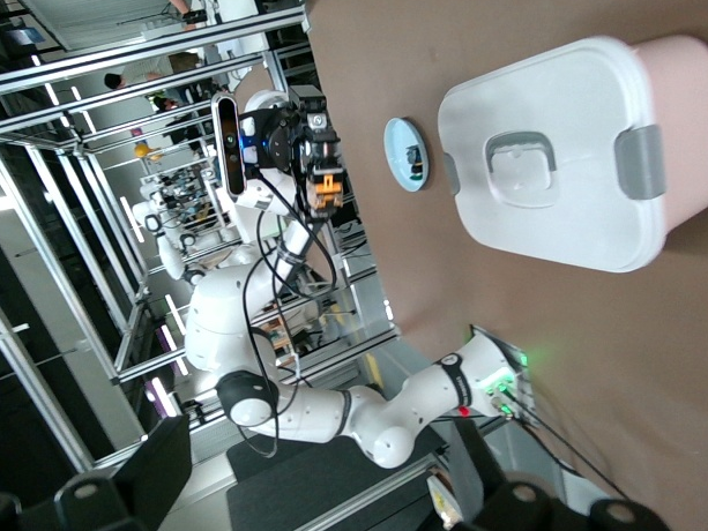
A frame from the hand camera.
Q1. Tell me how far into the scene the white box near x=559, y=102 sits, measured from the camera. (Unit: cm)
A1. The white box near x=559, y=102 sits about 45.8 cm away.

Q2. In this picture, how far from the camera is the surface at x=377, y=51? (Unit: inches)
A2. Close to 41.9 in.

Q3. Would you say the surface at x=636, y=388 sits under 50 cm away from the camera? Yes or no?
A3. no

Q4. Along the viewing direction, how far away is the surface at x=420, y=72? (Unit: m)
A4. I'd estimate 0.932 m.

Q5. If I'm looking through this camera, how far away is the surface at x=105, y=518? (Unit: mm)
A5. Estimated at 97 mm.

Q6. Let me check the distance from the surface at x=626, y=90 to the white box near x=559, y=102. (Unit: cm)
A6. Around 7.4 cm, point to point.

